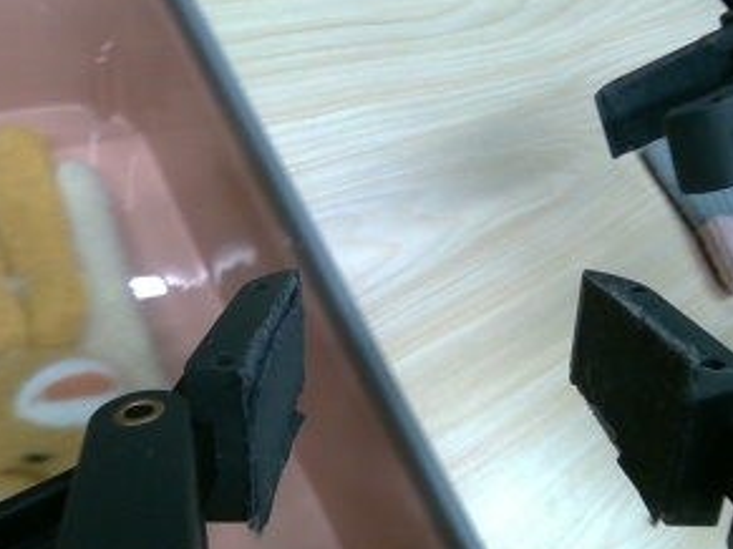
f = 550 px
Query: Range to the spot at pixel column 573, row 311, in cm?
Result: 28.7
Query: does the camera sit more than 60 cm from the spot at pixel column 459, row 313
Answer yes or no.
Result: no
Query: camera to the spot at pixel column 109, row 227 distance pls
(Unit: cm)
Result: 20.0
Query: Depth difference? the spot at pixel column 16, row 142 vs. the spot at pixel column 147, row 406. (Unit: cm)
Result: 12.7
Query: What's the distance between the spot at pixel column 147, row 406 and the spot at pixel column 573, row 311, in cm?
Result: 25.7
